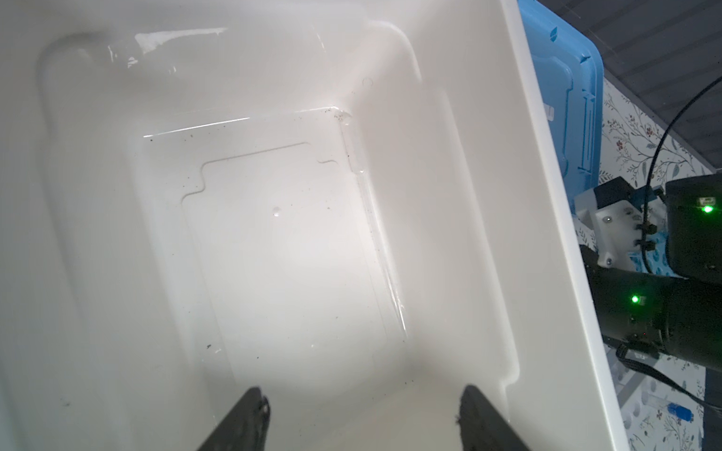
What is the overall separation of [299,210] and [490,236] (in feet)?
0.53

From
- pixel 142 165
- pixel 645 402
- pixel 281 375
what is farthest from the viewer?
pixel 645 402

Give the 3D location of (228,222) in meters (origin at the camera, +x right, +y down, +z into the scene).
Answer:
(-0.109, -0.002, 0.262)

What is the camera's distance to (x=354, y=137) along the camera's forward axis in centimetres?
31.3

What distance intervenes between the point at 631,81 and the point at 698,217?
0.48 metres

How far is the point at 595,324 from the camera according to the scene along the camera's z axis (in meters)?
0.17

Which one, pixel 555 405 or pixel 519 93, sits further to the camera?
pixel 555 405

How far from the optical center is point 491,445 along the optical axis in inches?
2.83

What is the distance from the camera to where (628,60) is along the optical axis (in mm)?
507

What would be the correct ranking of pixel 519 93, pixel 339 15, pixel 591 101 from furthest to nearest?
pixel 591 101
pixel 339 15
pixel 519 93

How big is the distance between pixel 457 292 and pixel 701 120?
668mm

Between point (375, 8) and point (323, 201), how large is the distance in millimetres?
152

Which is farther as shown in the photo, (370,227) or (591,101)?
(591,101)

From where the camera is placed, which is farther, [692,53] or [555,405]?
[692,53]

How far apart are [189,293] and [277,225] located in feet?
0.27

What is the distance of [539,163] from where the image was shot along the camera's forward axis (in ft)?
0.53

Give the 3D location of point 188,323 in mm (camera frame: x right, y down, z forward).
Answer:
(-133, 71, 246)

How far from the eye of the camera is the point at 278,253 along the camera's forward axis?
276 millimetres

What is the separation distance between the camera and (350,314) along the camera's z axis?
0.30 m

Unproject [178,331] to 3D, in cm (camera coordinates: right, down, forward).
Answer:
(-13.9, 7.6, 24.3)

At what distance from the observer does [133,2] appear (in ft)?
0.45

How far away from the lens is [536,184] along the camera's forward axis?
0.17m

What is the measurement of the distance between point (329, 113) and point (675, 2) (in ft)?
1.60
